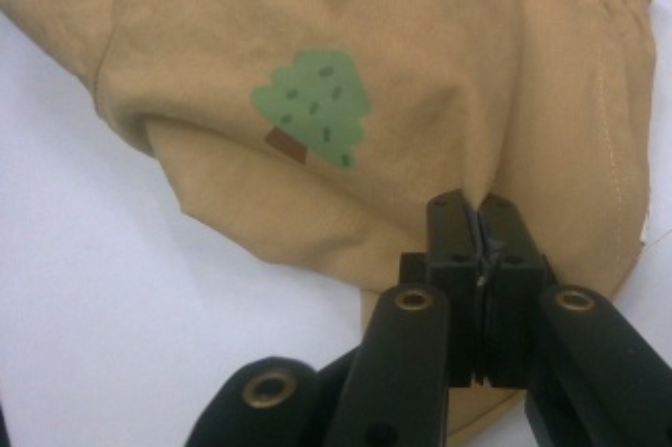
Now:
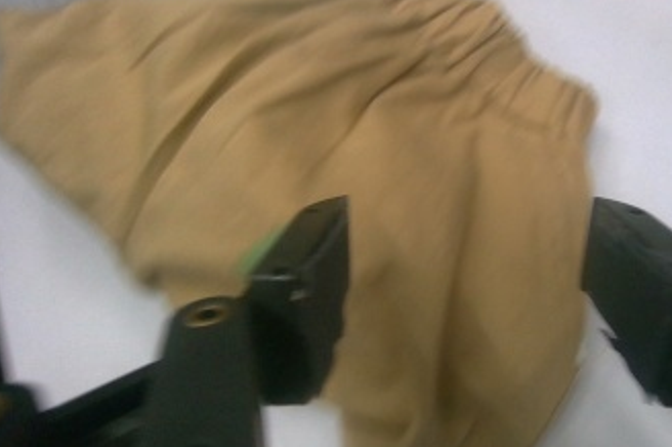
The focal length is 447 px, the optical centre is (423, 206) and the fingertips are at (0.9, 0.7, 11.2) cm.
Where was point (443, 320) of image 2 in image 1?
[493, 176]
